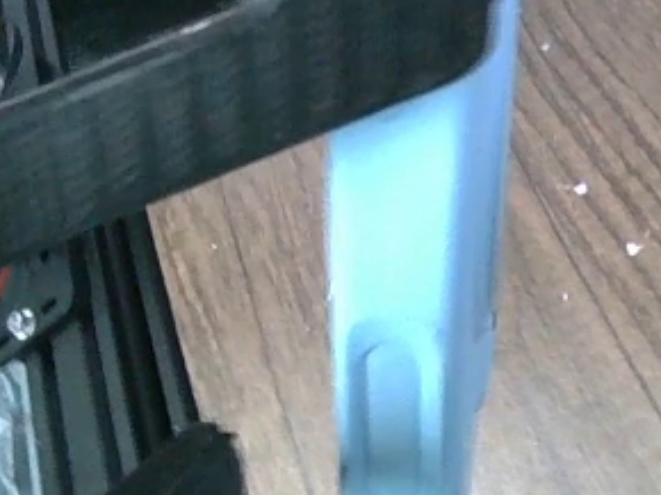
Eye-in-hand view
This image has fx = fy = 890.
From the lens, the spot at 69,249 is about 49 centimeters away.
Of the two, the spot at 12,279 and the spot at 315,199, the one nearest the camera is the spot at 315,199.
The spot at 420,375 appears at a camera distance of 8 centimeters.
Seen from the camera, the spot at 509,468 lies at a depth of 32 centimeters.
